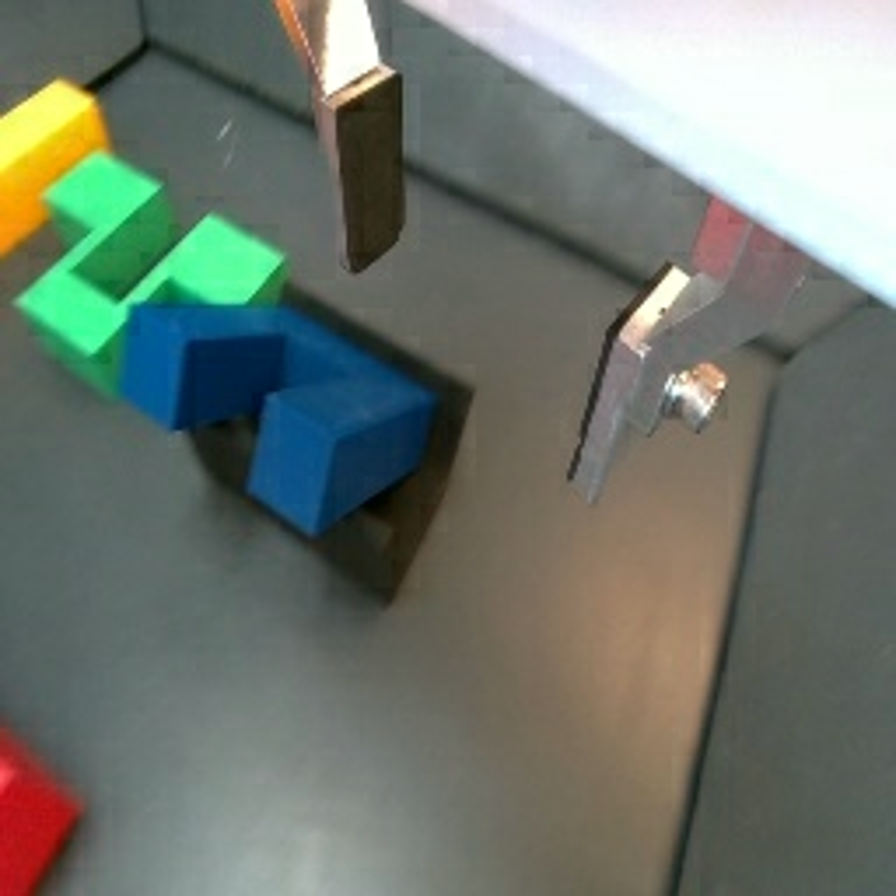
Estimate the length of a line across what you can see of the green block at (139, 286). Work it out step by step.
Physical span ≈ 10.7 cm
Edges: (87, 379), (173, 227)
Span in pixels = sqrt((173 - 87)^2 + (379 - 227)^2) = 175 px
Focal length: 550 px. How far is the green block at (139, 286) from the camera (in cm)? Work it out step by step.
Depth = focal length * physical span / span in pixels = 550 * 10.7 / 175 = 33.6 cm
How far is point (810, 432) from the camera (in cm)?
29.2
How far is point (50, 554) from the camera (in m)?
0.269
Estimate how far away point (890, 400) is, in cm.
27.3
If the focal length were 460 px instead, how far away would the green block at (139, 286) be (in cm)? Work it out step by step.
Depth = focal length * physical span / span in pixels = 460 * 10.7 / 175 = 28.1 cm
